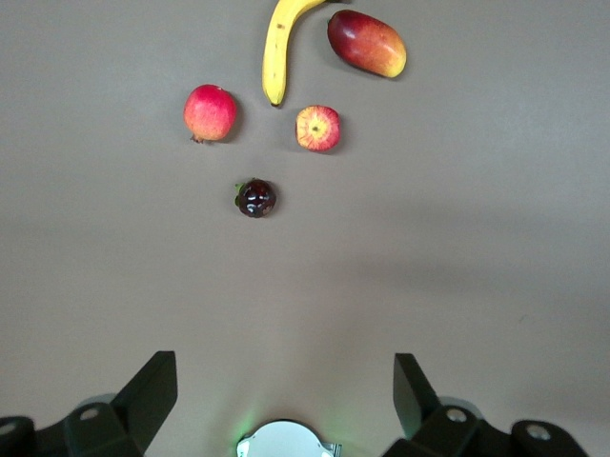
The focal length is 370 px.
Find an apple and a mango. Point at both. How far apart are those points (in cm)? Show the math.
Apple: at (316, 127), depth ≈ 52.3 cm
Mango: at (367, 43), depth ≈ 50.3 cm
Difference across the image ≈ 13.0 cm
Depth difference = 52.3 - 50.3 = 2.0 cm
Straight-line distance = sqrt(difference across the image^2 + depth difference^2) = sqrt(13.0^2 + 2.0^2) = 13.2 cm
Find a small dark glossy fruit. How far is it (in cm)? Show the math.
Pixel: (255, 197)
Edge pixels: (242, 212), (269, 184)
Span in the image = sqrt((269 - 242)^2 + (212 - 184)^2) = 39 px
True span ≈ 6.0 cm
Depth = focal length * true span / span in the image = 370 * 6.0 / 39 = 56.9 cm
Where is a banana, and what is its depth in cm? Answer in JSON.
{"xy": [278, 47], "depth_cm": 52.3}
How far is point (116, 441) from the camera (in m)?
0.086
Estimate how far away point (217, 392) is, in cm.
70.7
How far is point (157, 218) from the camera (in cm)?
63.1
